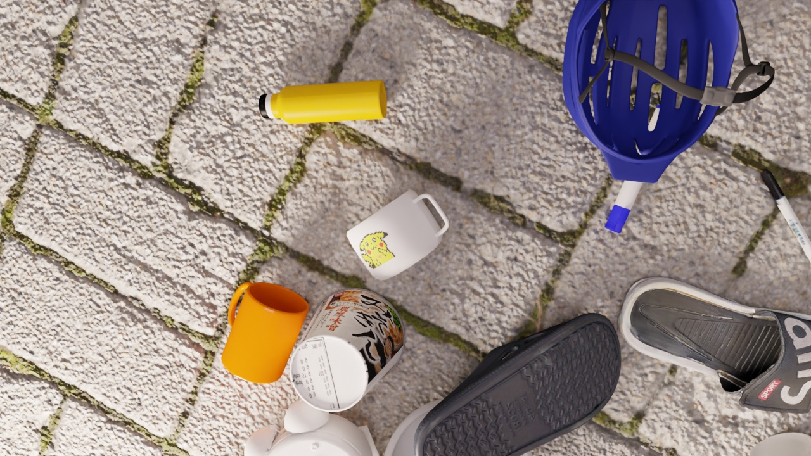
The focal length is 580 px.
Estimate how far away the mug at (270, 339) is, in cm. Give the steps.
Opposite edges: (277, 284), (240, 377)
True span parallel to the image plane ≈ 12.3 cm
Apparent span = √((277 - 240)² + (377 - 284)²) = 100 px
Depth = focal length · true span / apparent span = 580 · 12.3 / 100 = 71.3 cm
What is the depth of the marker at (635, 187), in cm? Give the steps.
Opposite edges: (659, 106), (606, 228)
True span parallel to the image plane ≈ 14.5 cm
Apparent span = √((659 - 606)² + (228 - 106)²) = 133 px
Depth = focal length · true span / apparent span = 580 · 14.5 / 133 = 63.2 cm
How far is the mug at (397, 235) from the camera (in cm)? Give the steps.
Opposite edges: (361, 260), (440, 207)
True span parallel to the image plane ≈ 10.6 cm
Apparent span = √((440 - 361)² + (260 - 207)²) = 95 px
Depth = focal length · true span / apparent span = 580 · 10.6 / 95 = 64.7 cm
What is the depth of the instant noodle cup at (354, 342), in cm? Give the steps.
Opposite edges: (389, 302), (298, 396)
True span parallel to the image plane ≈ 15.0 cm
Apparent span = √((389 - 298)² + (396 - 302)²) = 131 px
Depth = focal length · true span / apparent span = 580 · 15.0 / 131 = 66.4 cm
